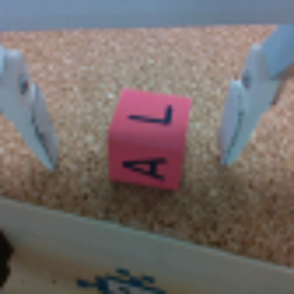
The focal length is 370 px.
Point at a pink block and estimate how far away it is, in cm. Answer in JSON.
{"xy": [148, 134], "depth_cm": 15.9}
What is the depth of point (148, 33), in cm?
27.5
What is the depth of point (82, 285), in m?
0.276
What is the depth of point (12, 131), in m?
0.212
